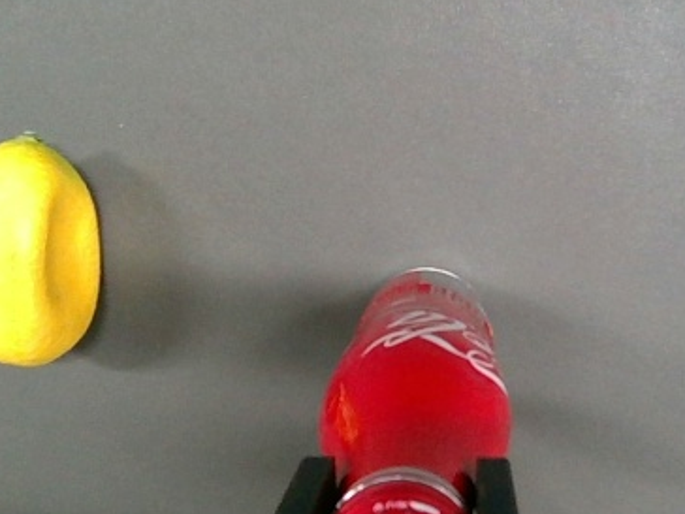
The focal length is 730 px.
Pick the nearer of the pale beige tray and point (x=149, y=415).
Not in the image

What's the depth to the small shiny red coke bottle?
16.2 centimetres

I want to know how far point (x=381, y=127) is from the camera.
28.5 centimetres

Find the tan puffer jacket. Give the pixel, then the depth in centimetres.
Not in view

